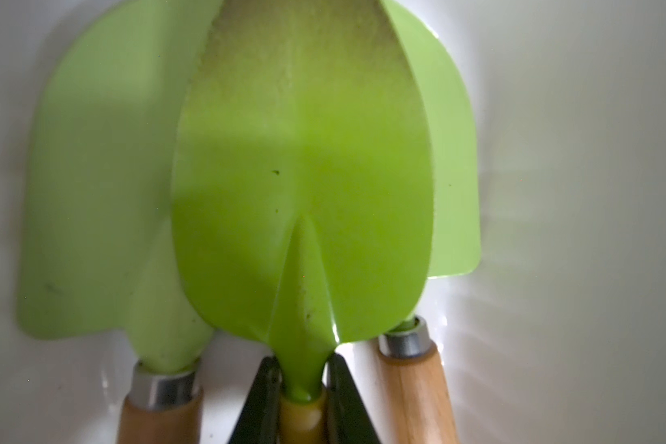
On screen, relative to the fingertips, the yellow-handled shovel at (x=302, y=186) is higher.
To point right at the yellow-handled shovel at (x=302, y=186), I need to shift 0.000 m left and 0.062 m up.
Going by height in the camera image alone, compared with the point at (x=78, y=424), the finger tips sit higher.
